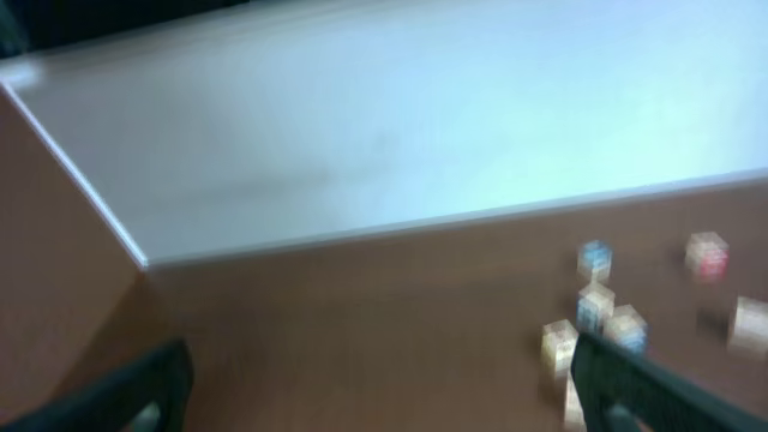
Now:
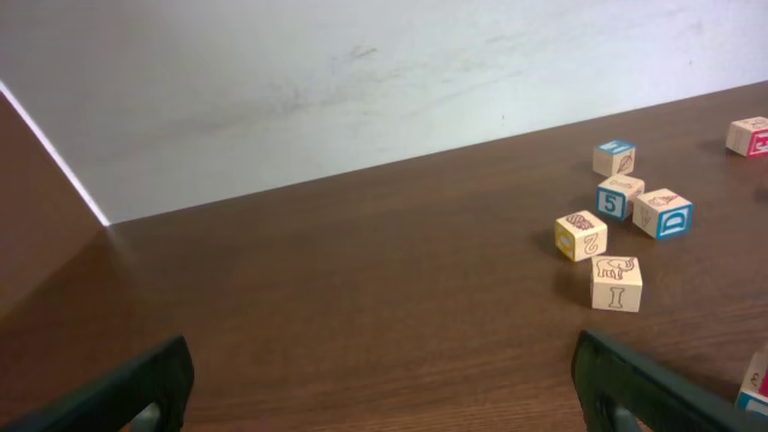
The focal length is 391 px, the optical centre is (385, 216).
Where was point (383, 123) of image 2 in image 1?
[399, 196]
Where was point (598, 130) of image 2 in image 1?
[586, 218]
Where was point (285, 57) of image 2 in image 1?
[317, 140]
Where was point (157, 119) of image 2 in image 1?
[196, 182]
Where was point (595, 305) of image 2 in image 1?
[567, 419]
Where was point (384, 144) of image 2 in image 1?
[398, 212]
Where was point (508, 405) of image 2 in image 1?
out of view
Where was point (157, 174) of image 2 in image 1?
[192, 225]
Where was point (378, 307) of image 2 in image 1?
[398, 397]
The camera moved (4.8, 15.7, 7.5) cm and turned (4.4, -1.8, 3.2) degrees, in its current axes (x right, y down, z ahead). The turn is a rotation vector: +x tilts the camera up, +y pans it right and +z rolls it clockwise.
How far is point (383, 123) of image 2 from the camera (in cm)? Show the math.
Match in image 1: (399, 196)
Lens distortion: small
With the camera's turn undone = (399, 196) rotated by (-4.4, 1.8, -3.2) degrees = (411, 225)
Shift in y = 225 - 123 = 102 px
Pixels from centre = 225 - 216 = 9 px
Depth = (focal length * move down - pixels from centre * move ahead) / shift = (391 * 15.7 - 9 * 7.5) / 102 = (6138.7 - 67.5) / 102 = 6071.2 / 102 = 59.5 cm
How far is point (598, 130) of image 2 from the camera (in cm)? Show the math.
Match in image 1: (586, 218)
Lens distortion: small
With the camera's turn undone = (586, 218) rotated by (-4.4, 1.8, -3.2) degrees = (603, 237)
Shift in y = 237 - 130 = 107 px
Pixels from centre = 237 - 216 = 21 px
Depth = (focal length * move down - pixels from centre * move ahead) / shift = (391 * 15.7 - 21 * 7.5) / 107 = (6138.7 - 157.5) / 107 = 5981.2 / 107 = 55.9 cm
